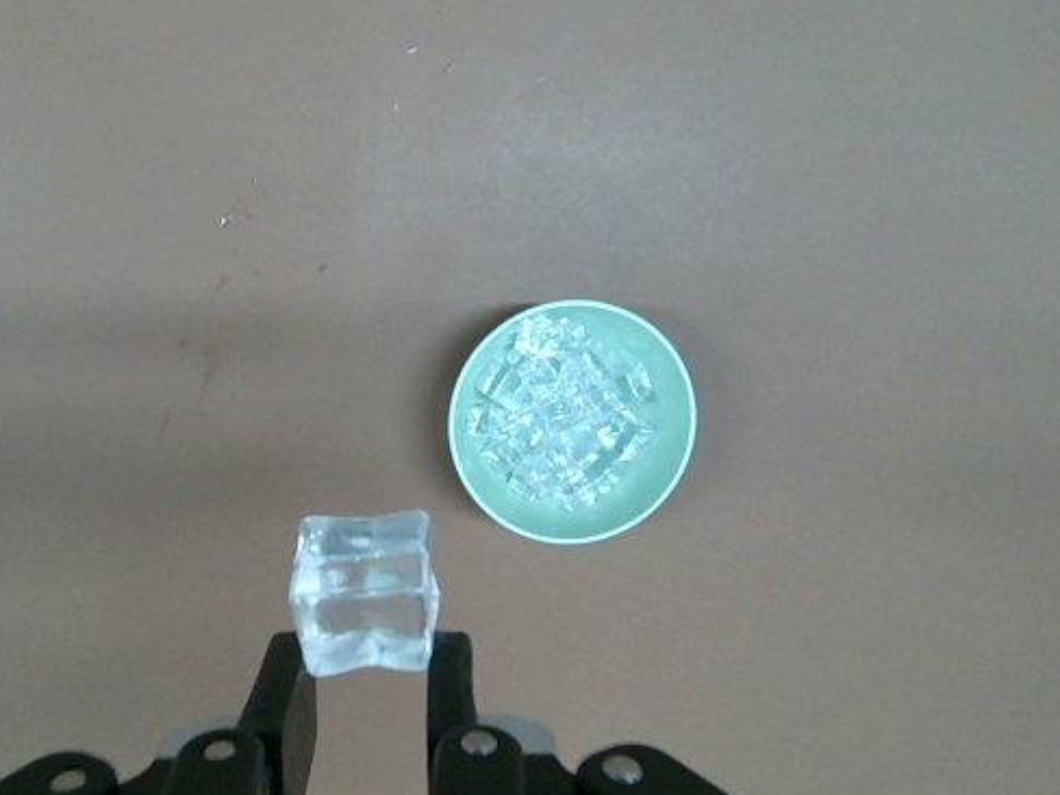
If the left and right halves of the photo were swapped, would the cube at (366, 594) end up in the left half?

no

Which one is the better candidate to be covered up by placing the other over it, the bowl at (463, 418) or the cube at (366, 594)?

the cube

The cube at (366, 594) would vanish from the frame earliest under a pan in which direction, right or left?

right

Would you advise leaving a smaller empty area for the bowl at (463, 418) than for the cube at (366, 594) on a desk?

no

